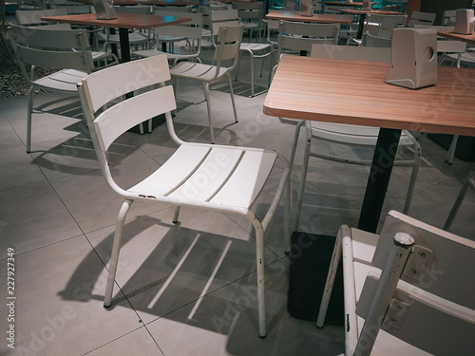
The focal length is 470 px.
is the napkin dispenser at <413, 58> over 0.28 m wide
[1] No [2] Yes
1
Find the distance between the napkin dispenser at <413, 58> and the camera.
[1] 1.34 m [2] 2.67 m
1
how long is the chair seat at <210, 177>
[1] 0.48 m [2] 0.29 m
1
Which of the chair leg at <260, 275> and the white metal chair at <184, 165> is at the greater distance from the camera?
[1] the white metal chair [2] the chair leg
1
